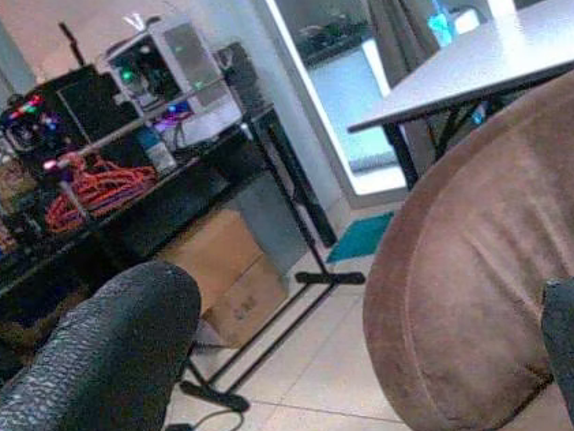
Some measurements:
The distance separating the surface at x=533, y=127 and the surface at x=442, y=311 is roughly 28.7 centimeters.
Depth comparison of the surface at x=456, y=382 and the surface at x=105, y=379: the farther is the surface at x=456, y=382.
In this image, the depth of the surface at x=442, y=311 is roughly 69.0 centimeters.
